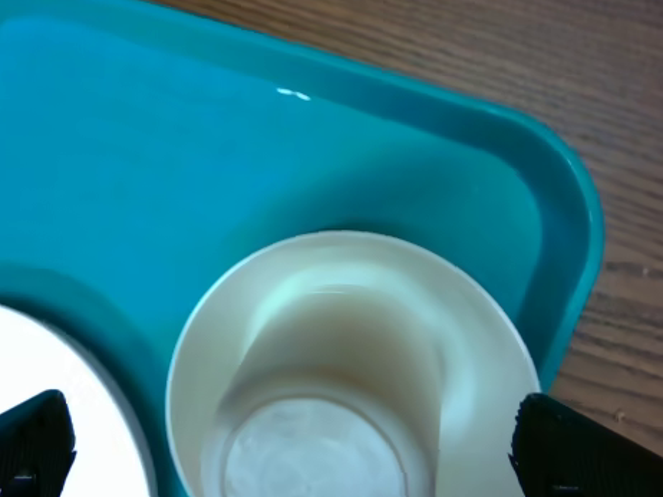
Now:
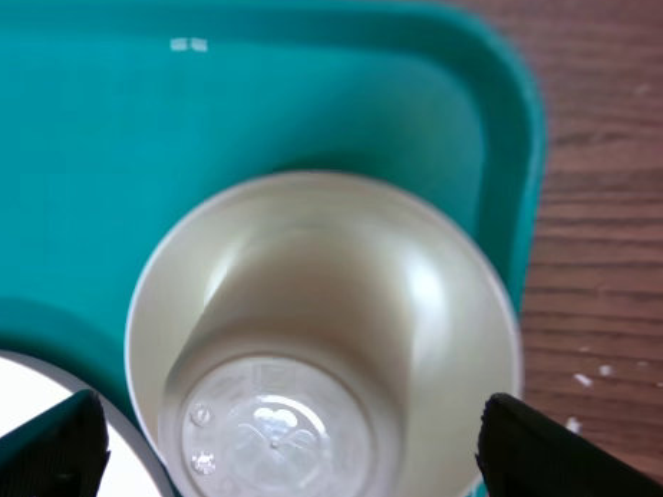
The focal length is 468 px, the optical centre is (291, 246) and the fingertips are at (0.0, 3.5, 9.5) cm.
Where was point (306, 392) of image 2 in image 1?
[343, 434]
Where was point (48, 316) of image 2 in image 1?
[88, 296]
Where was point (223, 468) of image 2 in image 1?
[255, 493]
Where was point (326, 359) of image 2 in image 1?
[364, 406]
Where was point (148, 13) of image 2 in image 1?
[259, 58]
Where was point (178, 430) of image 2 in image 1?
[226, 450]
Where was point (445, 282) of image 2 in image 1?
[479, 362]
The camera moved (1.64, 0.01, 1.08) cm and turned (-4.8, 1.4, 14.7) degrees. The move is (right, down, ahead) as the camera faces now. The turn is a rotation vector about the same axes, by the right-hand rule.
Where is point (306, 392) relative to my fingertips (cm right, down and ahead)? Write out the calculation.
Same point in image 1: (343, 434)
Lens distortion: small
Corrected for the turn = (343, 434) rotated by (4.8, -1.4, -14.7) degrees = (370, 373)
Shift in x = 370 − 306 = 64 px
Pixels from centre = 370 − 291 = 79 px
Depth = (focal length × move right − pixels from centre × move ahead) / shift = (468 × 1.64 − 79 × 1.08) / 64 = (767.52 − 85.32) / 64 = 682.2 / 64 = 10.7 cm
Right of the camera = (x − centre x) × depth / focal length = (306 − 291) × 10.7 / 468 = 0.3 cm
Down from the camera = (y − centre y) × depth / focal length = (392 − 246) × 10.7 / 468 = 3.3 cm
From the fingertips = (right, down, depth) − fingertips = (0.3, 3.3, 10.7) − (0.0, 3.5, 9.5) = (0.3, -0.2, 1.2) cm
Between the fingers? maybe
